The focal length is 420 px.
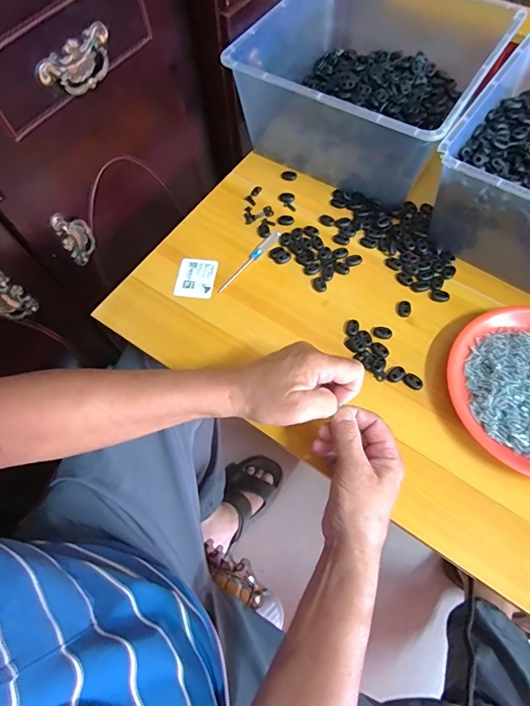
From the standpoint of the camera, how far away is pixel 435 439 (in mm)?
457

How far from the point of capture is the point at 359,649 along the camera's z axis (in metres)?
0.32

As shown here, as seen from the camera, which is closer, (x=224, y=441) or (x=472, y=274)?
(x=472, y=274)

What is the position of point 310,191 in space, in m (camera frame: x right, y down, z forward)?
(0.067, -0.238, 0.606)

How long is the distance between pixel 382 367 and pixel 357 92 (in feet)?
1.42

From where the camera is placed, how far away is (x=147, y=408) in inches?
14.43

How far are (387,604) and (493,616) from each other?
0.25 metres

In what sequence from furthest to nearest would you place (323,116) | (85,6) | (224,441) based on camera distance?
(224,441), (323,116), (85,6)

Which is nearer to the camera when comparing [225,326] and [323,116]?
[225,326]

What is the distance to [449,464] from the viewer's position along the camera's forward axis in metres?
0.44

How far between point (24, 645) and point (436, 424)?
404 mm

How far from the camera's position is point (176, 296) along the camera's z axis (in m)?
0.54

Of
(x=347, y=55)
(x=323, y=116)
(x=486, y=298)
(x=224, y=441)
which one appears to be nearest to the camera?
(x=486, y=298)

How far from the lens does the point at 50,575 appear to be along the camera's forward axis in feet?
0.93

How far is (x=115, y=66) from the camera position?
1.474ft

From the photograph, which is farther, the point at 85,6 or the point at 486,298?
the point at 486,298

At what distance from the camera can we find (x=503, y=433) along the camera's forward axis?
1.428ft

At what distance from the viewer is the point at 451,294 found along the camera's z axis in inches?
20.59

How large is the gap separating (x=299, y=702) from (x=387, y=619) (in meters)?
0.62

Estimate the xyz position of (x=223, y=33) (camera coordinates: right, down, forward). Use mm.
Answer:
(-53, -414, 530)

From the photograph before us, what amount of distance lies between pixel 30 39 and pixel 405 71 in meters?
0.52

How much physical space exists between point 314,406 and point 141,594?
0.681 ft

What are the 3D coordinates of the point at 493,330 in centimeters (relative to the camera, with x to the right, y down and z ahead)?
(26.6, -2.6, 48.4)
